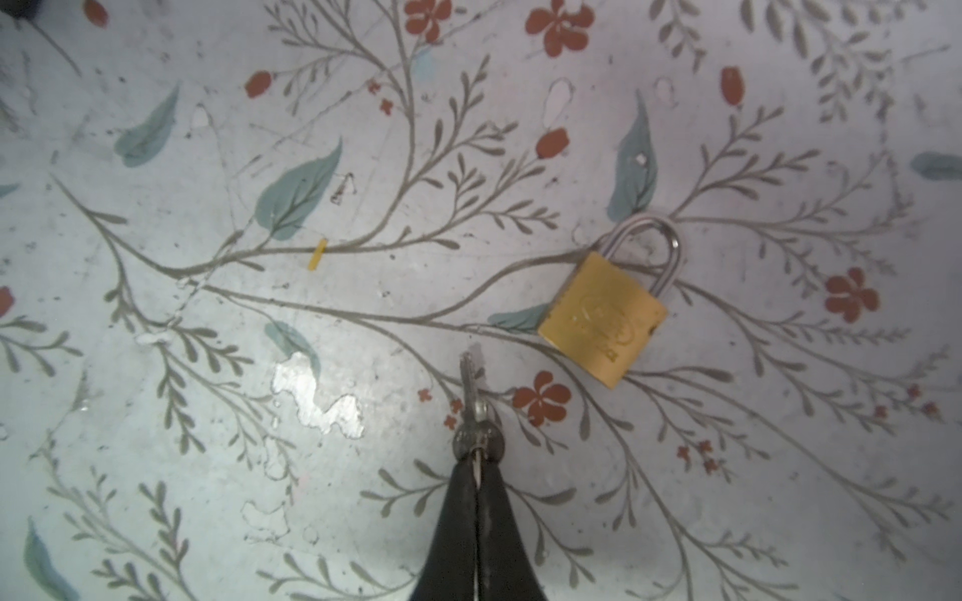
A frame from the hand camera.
brass padlock pixel: (604,318)
